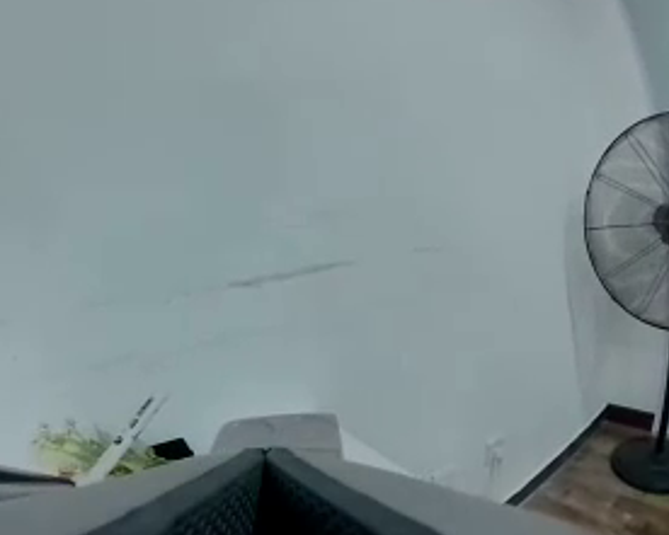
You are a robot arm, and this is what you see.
1. Depth to the spot at pixel (x=478, y=37), please. Measure in centimetres. Number only.
112.6
2. Measure the spot at pixel (x=149, y=233) to the spot at pixel (x=3, y=27), straight line. Measure in centimetres. Number only.
50.3
3. whats closer to the camera the spot at pixel (x=519, y=323) or the spot at pixel (x=161, y=386)
spot at pixel (x=161, y=386)
